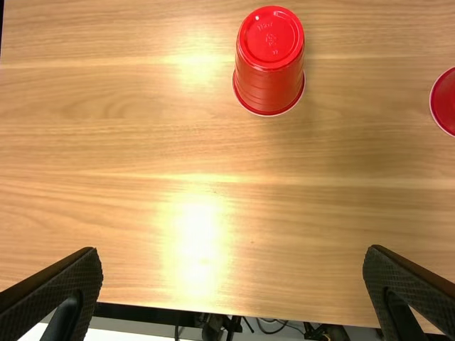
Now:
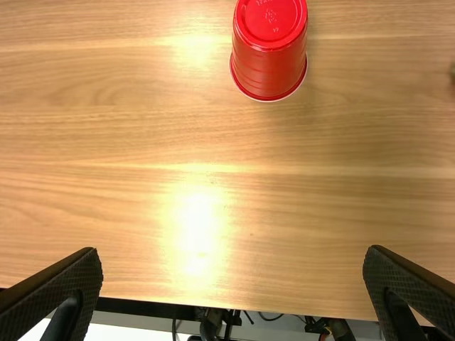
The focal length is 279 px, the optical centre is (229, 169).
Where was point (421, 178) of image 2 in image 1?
[413, 189]
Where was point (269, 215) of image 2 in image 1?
[269, 224]
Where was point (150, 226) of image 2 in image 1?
[155, 233]
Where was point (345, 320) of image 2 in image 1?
[343, 327]
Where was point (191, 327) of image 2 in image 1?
[193, 334]
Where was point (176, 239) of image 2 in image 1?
[180, 247]
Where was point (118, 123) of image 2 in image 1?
[126, 135]
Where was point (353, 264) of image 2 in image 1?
[350, 271]
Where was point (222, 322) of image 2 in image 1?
[222, 328]
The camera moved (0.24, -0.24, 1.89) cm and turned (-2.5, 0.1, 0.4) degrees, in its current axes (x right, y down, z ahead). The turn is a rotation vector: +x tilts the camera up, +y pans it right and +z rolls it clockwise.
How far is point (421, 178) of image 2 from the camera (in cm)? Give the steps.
In image 1: (413, 189)
Lens distortion: small
Corrected for the turn = (413, 189) rotated by (2.5, -0.1, -0.4) degrees = (412, 176)
Shift in x = 412 - 421 = -9 px, too small to triangulate
Estimated depth ≈ 32.7 cm
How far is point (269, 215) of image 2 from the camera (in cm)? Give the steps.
In image 1: (269, 224)
Lens distortion: small
Corrected for the turn = (269, 224) rotated by (2.5, -0.1, -0.4) degrees = (269, 211)
Shift in y = 211 - 215 = -4 px, too small to triangulate
Estimated depth ≈ 34.6 cm
